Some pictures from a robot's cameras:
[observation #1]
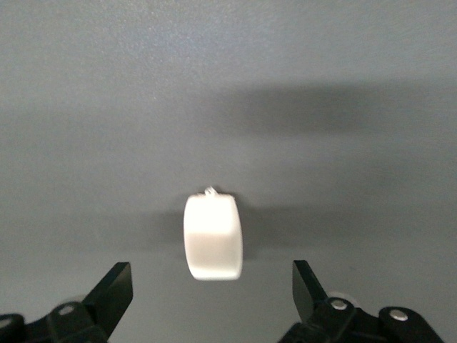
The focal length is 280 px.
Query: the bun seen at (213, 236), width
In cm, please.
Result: I'd put it at 4.1 cm.
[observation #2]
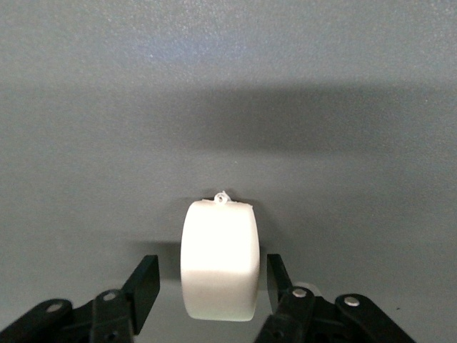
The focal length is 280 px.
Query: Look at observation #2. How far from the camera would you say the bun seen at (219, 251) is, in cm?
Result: About 13.1 cm.
